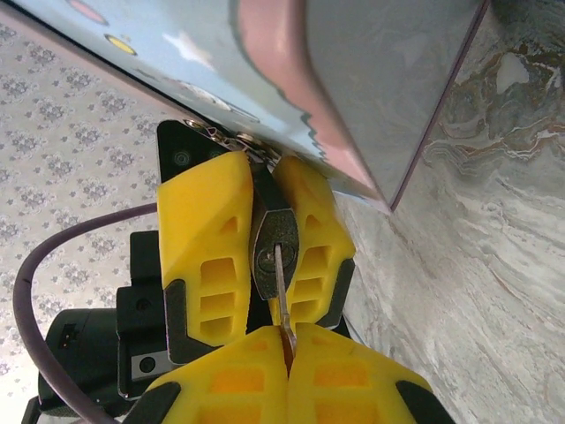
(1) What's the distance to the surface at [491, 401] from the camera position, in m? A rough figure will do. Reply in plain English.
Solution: Seen from the camera, the surface at [491, 401] lies at a depth of 0.22 m.
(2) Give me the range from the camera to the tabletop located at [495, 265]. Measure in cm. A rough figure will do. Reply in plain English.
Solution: The distance between the lens and the tabletop located at [495, 265] is 20 cm.
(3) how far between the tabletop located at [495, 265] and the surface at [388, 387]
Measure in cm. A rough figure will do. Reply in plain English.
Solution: As the crow flies, the tabletop located at [495, 265] to the surface at [388, 387] is 17 cm.
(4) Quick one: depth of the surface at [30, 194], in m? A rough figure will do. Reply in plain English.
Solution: From the viewpoint of this photo, the surface at [30, 194] is 0.72 m away.
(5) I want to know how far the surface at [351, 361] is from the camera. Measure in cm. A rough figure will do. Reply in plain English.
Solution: The camera is separated from the surface at [351, 361] by 7 cm.
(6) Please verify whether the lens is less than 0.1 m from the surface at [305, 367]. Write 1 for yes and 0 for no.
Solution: 1
